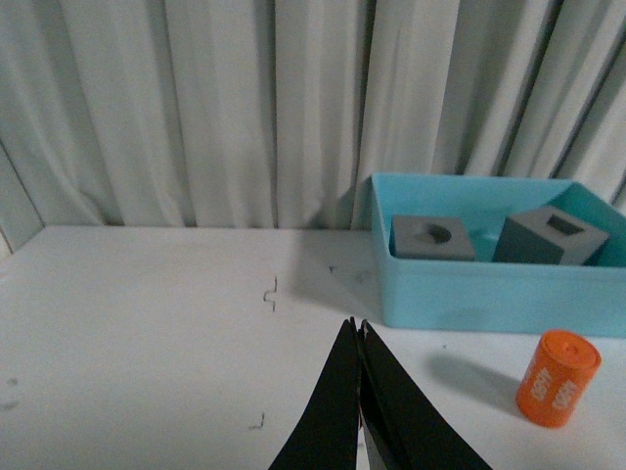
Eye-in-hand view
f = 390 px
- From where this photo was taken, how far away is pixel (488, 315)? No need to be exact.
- That's 44 cm.
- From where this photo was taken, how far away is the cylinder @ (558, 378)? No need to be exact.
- That's 32 cm.
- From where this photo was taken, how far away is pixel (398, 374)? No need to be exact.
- That's 8 cm.
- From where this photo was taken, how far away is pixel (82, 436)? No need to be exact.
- That's 35 cm.
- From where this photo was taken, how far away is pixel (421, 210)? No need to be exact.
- That's 62 cm.
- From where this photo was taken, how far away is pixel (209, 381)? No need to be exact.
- That's 40 cm.
